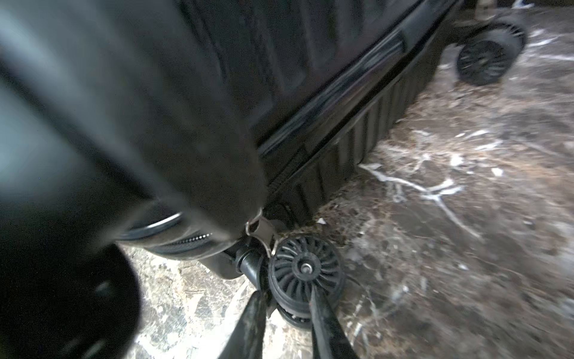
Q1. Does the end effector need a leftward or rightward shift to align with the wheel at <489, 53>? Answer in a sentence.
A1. To bring the tool in line with the wheel at <489, 53>, nudge it right.

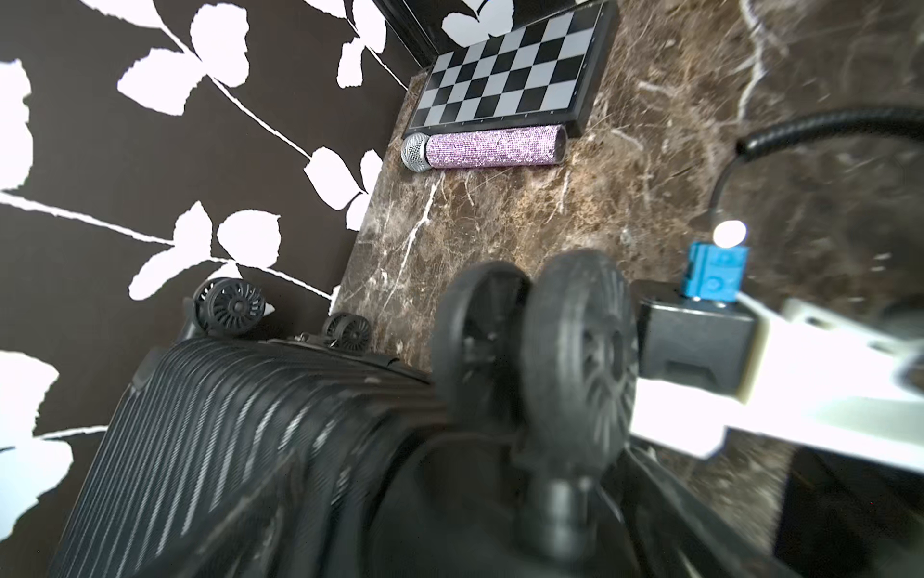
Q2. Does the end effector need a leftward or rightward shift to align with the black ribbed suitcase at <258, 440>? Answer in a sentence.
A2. To bring the tool in line with the black ribbed suitcase, nudge it left.

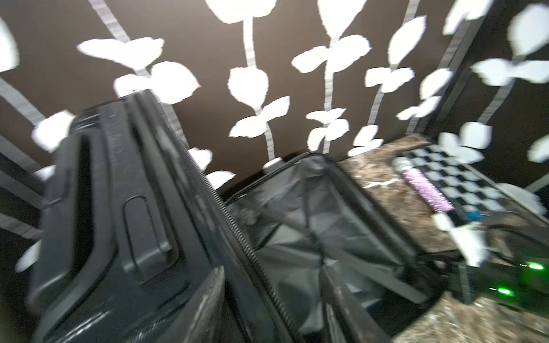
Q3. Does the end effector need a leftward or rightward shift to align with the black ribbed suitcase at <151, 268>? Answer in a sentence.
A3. To bring the tool in line with the black ribbed suitcase at <151, 268>, nudge it left.

